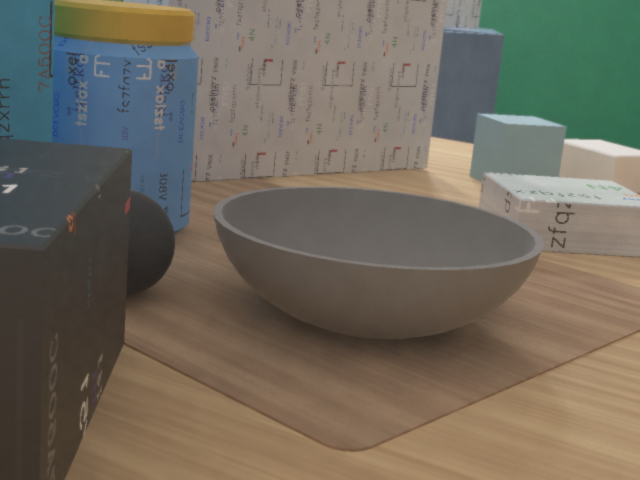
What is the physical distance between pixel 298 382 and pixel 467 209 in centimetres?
13.4

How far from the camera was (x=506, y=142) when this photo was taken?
63.7 centimetres

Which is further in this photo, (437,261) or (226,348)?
(437,261)

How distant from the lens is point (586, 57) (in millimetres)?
3860

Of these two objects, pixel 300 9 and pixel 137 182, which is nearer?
pixel 137 182

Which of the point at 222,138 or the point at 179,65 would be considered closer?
the point at 179,65

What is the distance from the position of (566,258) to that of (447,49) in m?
1.667

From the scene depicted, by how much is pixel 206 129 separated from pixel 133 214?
0.757 feet

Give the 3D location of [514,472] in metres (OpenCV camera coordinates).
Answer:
(0.051, 0.061, 0.259)

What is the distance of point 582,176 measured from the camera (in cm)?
68.8

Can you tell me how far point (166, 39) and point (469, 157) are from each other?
1.298ft

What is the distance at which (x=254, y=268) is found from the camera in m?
0.328

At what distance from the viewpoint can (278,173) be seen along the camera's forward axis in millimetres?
613

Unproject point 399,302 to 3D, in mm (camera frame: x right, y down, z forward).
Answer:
(25, 20, 312)

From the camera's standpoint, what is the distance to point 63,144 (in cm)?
30.1

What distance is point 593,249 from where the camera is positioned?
1.624ft

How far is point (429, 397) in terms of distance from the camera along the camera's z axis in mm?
300
